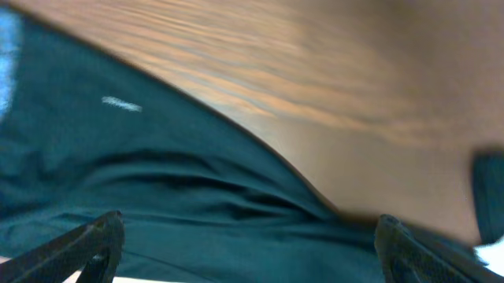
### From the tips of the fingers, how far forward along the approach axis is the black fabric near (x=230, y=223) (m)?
Around 0.182 metres forward.

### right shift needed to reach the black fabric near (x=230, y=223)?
no

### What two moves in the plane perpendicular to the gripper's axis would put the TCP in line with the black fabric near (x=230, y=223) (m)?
Go 0.026 metres left and 0.163 metres down.

